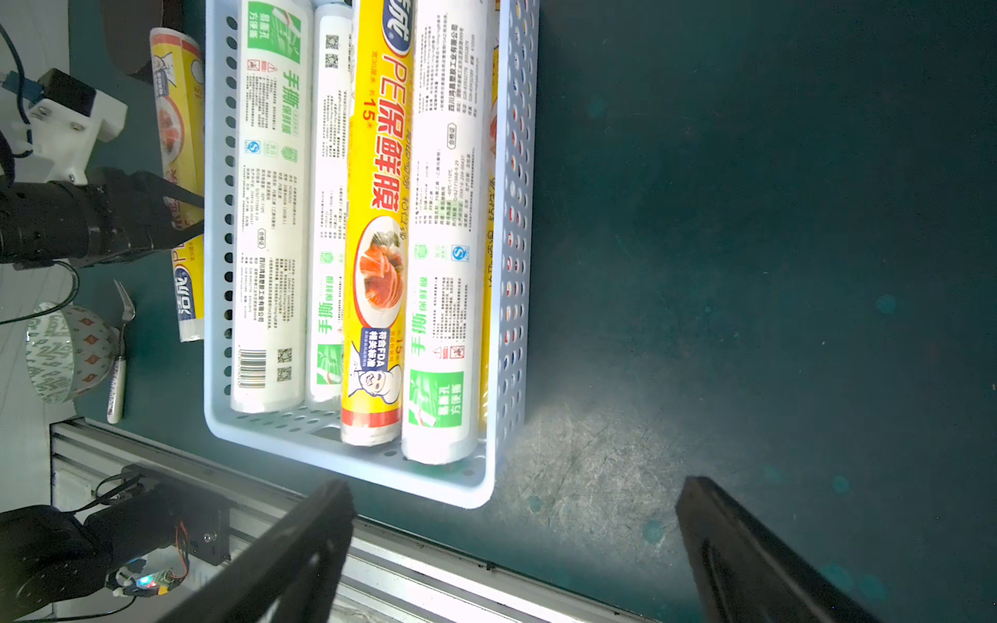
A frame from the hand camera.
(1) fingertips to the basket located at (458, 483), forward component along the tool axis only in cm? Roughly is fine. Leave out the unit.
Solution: 8
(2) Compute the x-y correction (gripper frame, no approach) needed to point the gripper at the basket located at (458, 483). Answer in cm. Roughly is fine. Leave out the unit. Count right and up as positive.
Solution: -3, -9
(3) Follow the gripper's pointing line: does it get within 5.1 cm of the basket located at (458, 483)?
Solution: No.
